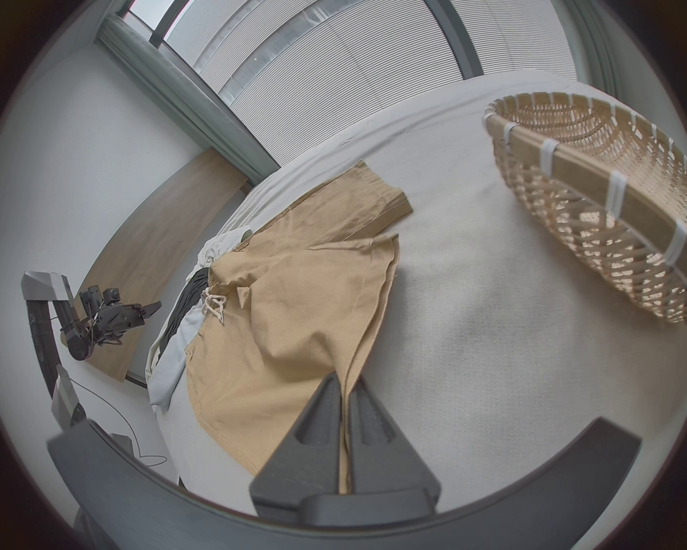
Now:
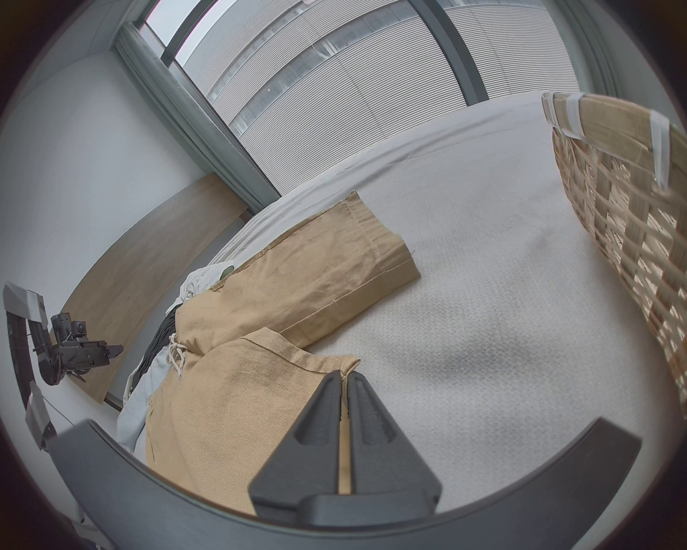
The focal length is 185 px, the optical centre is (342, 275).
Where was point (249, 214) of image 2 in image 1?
[249, 186]
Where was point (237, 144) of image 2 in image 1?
[233, 117]
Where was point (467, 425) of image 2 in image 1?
[441, 269]
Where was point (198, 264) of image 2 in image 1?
[207, 235]
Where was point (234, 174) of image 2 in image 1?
[232, 147]
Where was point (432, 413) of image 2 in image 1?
[424, 268]
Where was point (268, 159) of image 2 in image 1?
[265, 131]
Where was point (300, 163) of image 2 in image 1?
[298, 133]
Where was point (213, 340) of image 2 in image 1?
[271, 267]
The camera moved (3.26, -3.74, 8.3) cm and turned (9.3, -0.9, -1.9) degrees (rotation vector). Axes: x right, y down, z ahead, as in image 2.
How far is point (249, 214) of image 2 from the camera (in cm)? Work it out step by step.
Match in image 1: (249, 186)
Lens distortion: too large to triangulate
Depth by eye ≈ 131.0 cm
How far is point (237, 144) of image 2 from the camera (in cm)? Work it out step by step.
Match in image 1: (233, 117)
Lens distortion: too large to triangulate
Depth by eye ≈ 101.9 cm
